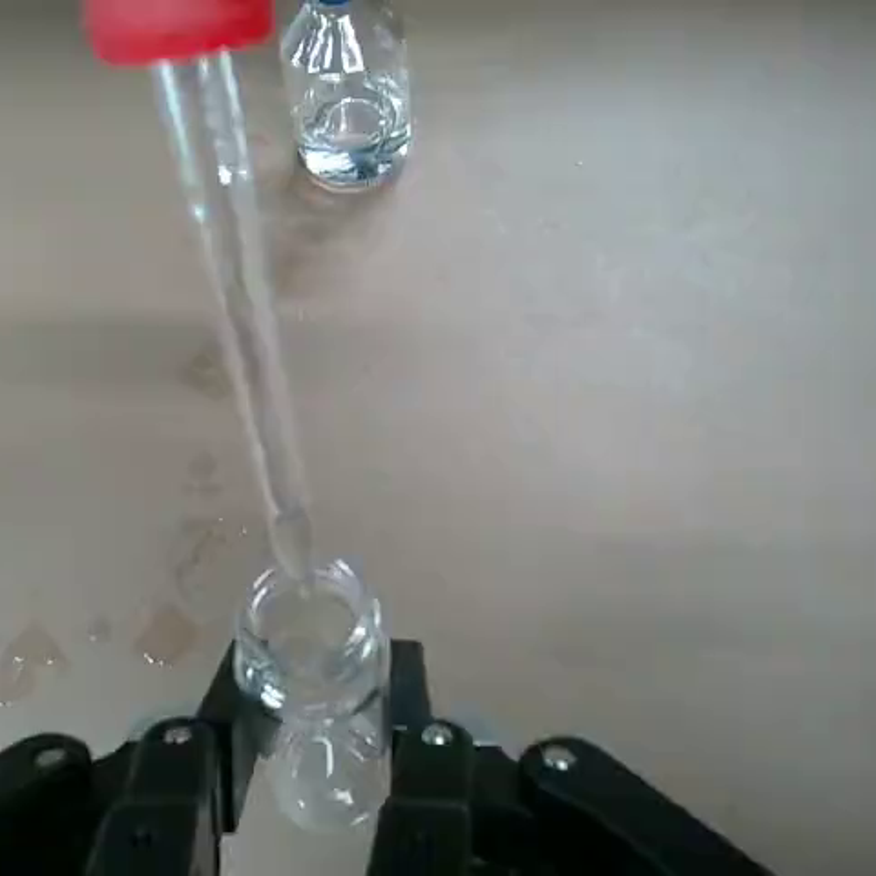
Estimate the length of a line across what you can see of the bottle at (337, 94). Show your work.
Real span ≈ 5.6 cm
Edges: (288, 98), (408, 89)
Span in pixels = √((408 − 288)² + (98 − 89)²) = 120 px
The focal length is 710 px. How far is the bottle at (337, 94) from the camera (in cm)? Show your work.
Depth = focal length × real span ÷ span in pixels = 710 × 5.6 ÷ 120 = 33.1 cm
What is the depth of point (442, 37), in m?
0.394
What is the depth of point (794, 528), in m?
0.267
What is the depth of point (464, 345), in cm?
31.2
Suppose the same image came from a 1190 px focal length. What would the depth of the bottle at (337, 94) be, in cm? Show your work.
Depth = focal length × real span ÷ span in pixels = 1190 × 5.6 ÷ 120 = 55.5 cm
